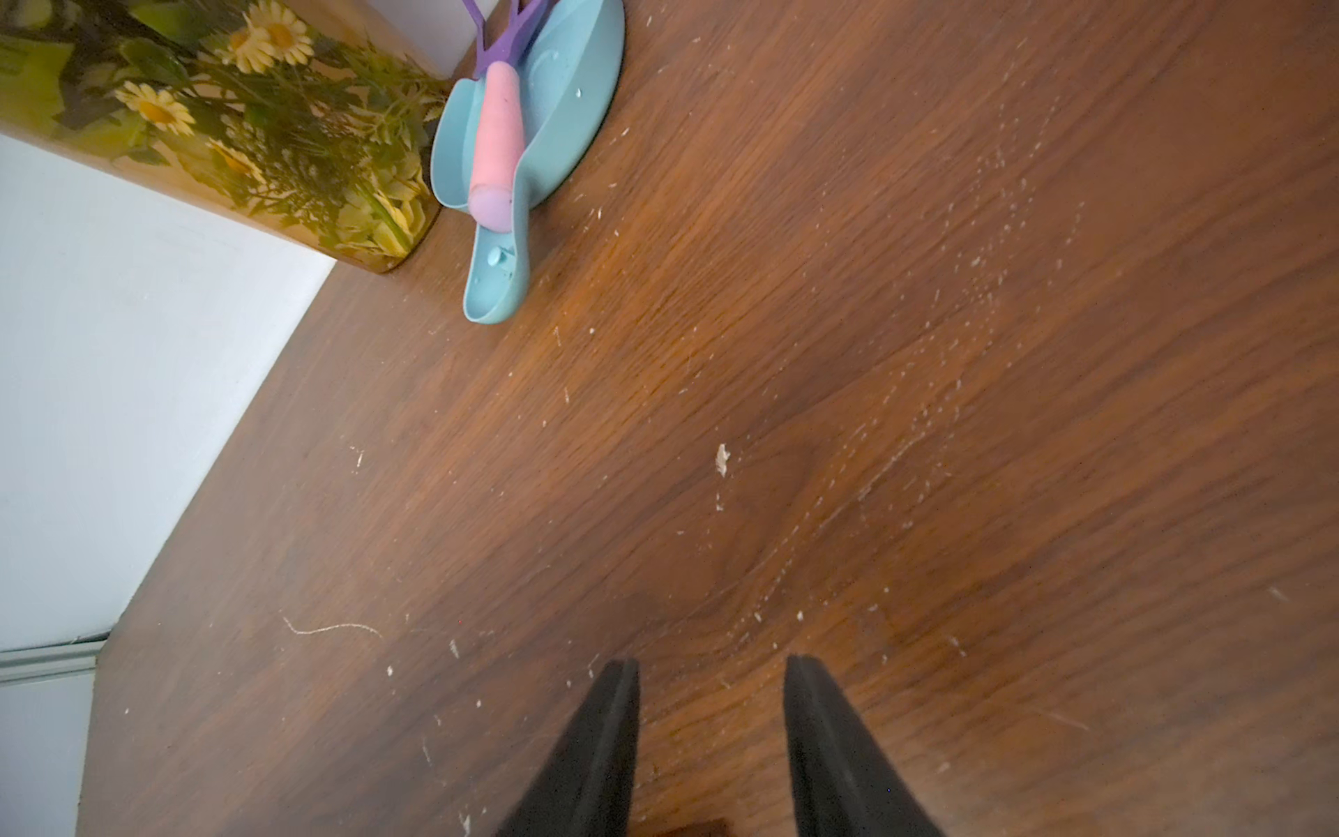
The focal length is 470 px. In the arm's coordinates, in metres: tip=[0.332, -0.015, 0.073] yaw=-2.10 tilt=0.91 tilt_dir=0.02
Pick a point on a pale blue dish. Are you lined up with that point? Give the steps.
Pale blue dish: pixel (495, 294)
Going straight down, the gripper lands at: (803, 648)
Offset right in the image ≈ -0.133 m
Offset up in the image ≈ 0.139 m
Image right, in the arm's axes = (cos(yaw), sin(yaw)) = (cos(-2.10), sin(-2.10)) = (-0.505, -0.863)
Image up, in the arm's axes = (-sin(yaw), cos(yaw)) = (0.863, -0.505)
Move = offset right × image right + offset up × image up = -0.133 × (-0.505, -0.863) + 0.139 × (0.863, -0.505) = (0.187, 0.045) m
New position = tip + move = (0.332, -0.015) + (0.187, 0.045) = (0.519, 0.030) m
Distance to move = √(0.187² + 0.045²) = 0.192 m
Lined up (within 0.02 m)? 0.192 ≥ 0.02, so no
